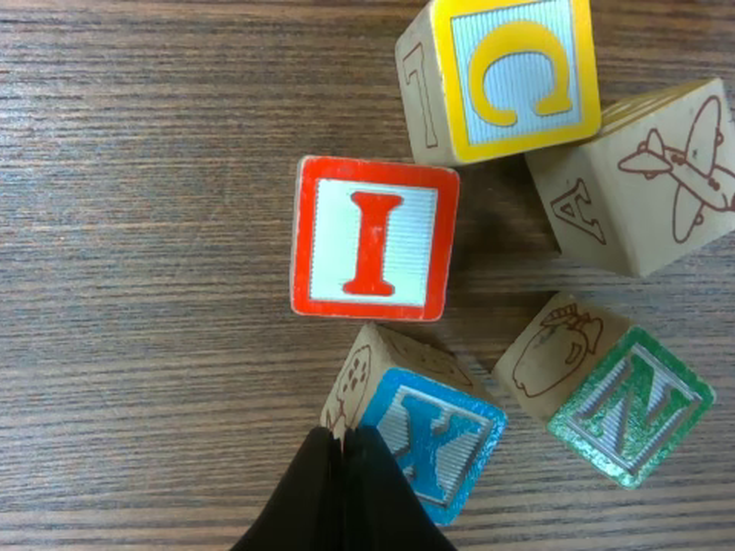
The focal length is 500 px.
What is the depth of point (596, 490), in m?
0.15
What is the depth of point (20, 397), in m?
0.12
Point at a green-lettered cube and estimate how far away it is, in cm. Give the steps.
Position in the image: (633, 410)
Endpoints: (590, 460), (675, 359)
Size in the image = √((675 − 590)² + (460 − 359)²) = 132 px
True size ≈ 2.9 cm
Depth = focal length × true size ÷ size in the image = 500 × 2.9 ÷ 132 = 11.0 cm
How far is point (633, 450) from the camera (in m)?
0.11
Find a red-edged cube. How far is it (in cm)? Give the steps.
Position in the image: (374, 207)
Endpoints: (294, 234), (450, 246)
Size in the image = √((450 − 294)² + (246 − 234)²) = 156 px
True size ≈ 3.0 cm
Depth = focal length × true size ÷ size in the image = 500 × 3.0 ÷ 156 = 9.6 cm
